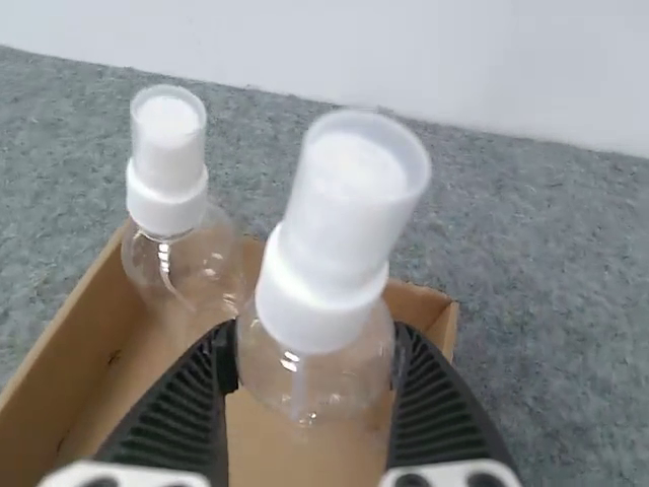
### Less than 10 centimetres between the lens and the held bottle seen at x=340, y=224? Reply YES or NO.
YES

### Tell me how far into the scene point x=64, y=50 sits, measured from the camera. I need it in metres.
approx. 0.452 metres

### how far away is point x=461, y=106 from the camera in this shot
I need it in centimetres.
approx. 44.7 centimetres

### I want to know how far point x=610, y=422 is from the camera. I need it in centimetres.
approx. 29.8 centimetres

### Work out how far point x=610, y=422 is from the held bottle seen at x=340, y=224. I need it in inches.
approx. 12.2 inches

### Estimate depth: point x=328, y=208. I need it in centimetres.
approx. 7.2 centimetres

